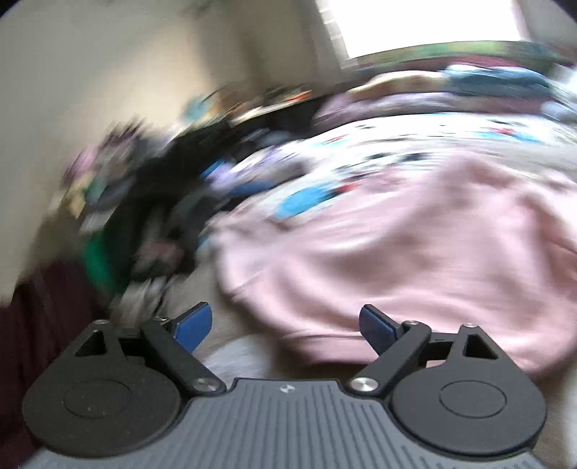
Relative to the camera, is pixel (333, 359) nearer than pixel (415, 87)? Answer in JSON.
Answer: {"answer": true}
Pixel (455, 51): less than 2000 mm from camera? Answer in JSON.
Answer: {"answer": true}
Pixel (479, 114) or pixel (445, 200): which one is farther away from the camera? Answer in JSON.
Answer: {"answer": "pixel (479, 114)"}
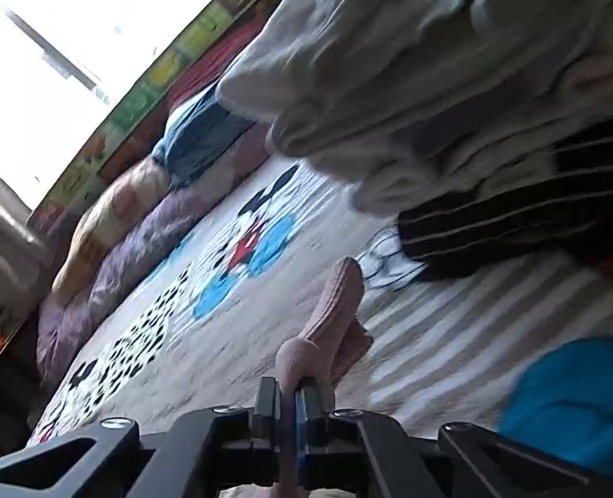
Relative to the camera, is pixel (237, 277) nearer than pixel (175, 170)? Answer in JSON.
Answer: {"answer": true}
Pixel (88, 28): less than 3000 mm from camera? Answer in JSON.
Answer: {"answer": true}
Pixel (509, 110) or pixel (154, 334): which one is farther away from the camera? Answer in JSON.
Answer: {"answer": "pixel (154, 334)"}
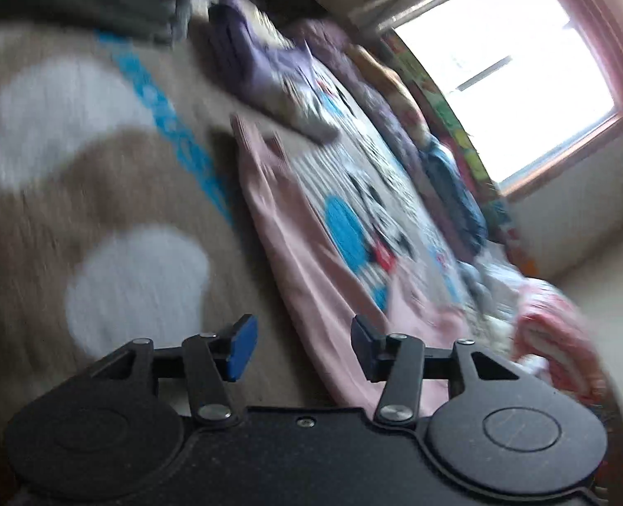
Relative to the camera, is pixel (222, 309) nearer than pixel (491, 262)? Answer in JSON.
Answer: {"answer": true}
Pixel (140, 311): less than 190 mm from camera? Answer in JSON.
Answer: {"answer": true}
Pixel (88, 467) or pixel (91, 146): which one is farther away from the camera? Answer in JSON.
Answer: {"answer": "pixel (91, 146)"}
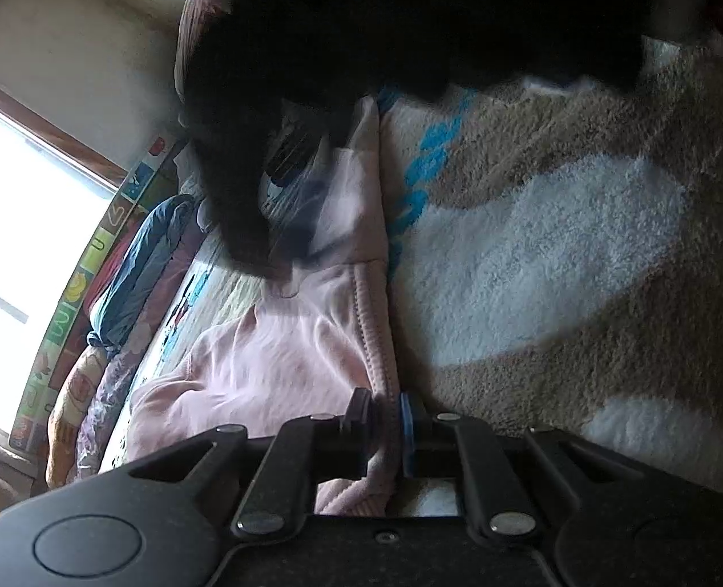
Relative to the camera, is pixel (165, 256) nearer than pixel (450, 404)? Answer in JSON.
Answer: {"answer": false}
Pixel (148, 51): less than 700 mm from camera? Answer in JSON.
Answer: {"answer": false}
Pixel (160, 34) or pixel (375, 353): which one is farther away from the camera? Answer in JSON.
Answer: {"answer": "pixel (160, 34)"}
